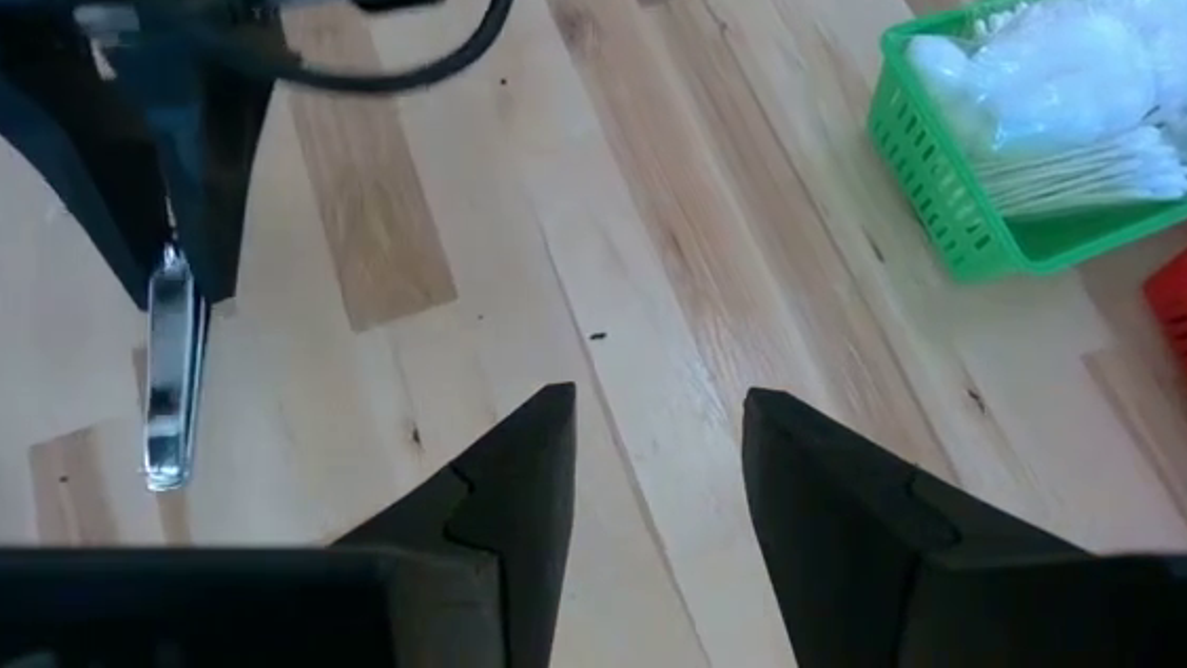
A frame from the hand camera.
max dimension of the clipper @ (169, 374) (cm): 6.8
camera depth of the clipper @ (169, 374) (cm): 18.7
